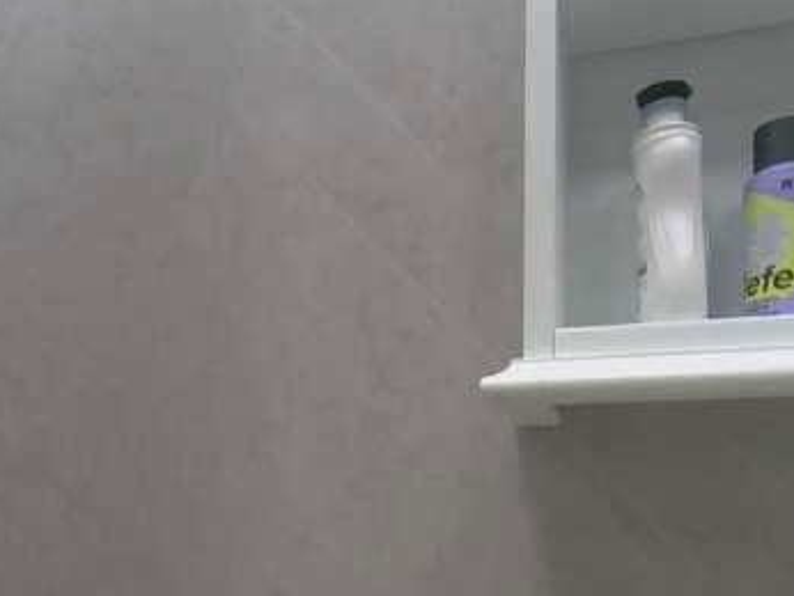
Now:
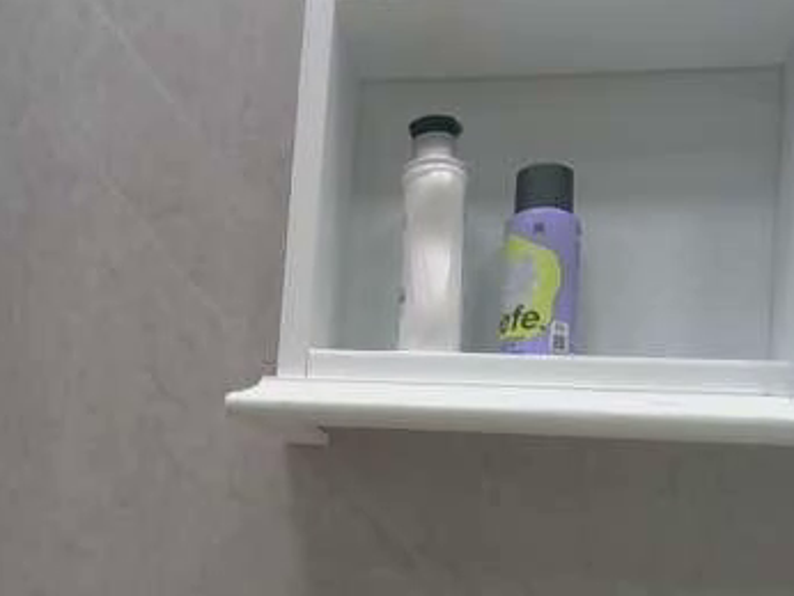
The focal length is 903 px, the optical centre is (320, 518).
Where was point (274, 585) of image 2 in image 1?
[512, 569]
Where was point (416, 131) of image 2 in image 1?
[644, 100]
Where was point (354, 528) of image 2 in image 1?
[592, 507]
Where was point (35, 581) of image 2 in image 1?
[271, 577]
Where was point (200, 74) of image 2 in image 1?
[402, 70]
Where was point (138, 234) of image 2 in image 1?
[350, 234]
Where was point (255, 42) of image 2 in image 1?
[456, 32]
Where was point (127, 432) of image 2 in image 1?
[352, 427]
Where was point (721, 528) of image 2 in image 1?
out of view
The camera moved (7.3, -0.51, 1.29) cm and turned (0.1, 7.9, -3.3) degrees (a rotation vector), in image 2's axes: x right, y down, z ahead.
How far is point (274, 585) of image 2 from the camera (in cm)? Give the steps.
Same point in image 1: (512, 569)
Lens distortion: small
With the camera's turn undone = (512, 569) rotated by (-0.1, -7.9, 3.3) degrees = (382, 577)
Parallax in x = 382 − 274 = 108 px
Pixels from centre = 382 − 320 = 62 px
Depth = (focal length × move right − pixels from centre × move ahead) ÷ parallax = (903 × 7.3 − 62 × 1.29) ÷ 108 = (6591.9 − 79.98) ÷ 108 = 6511.92 ÷ 108 = 60.3 cm
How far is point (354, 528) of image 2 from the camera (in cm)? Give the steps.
Same point in image 1: (592, 507)
Lens distortion: small
With the camera's turn undone = (592, 507) rotated by (-0.1, -7.9, 3.3) degrees = (461, 521)
Parallax in x = 461 − 354 = 107 px
Pixels from centre = 461 − 320 = 141 px
Depth = (focal length × move right − pixels from centre × move ahead) ÷ parallax = (903 × 7.3 − 141 × 1.29) ÷ 107 = (6591.9 − 181.89) ÷ 107 = 6410.01 ÷ 107 = 59.9 cm
